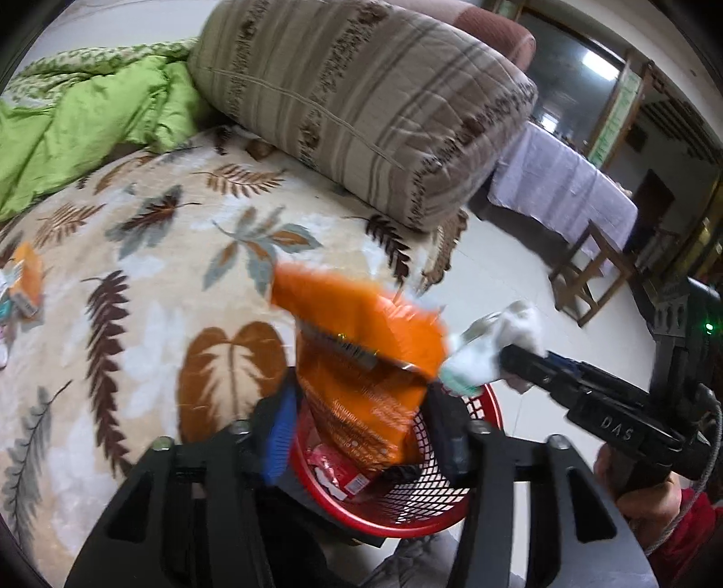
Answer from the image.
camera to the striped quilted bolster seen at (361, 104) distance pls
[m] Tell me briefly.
0.338 metres from the camera.
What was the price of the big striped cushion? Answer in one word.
Unknown
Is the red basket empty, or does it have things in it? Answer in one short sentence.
The red basket has things in it.
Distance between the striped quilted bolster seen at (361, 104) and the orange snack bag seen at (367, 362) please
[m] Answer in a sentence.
It's about 0.401 metres.
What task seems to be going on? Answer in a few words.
Putting items into a basket
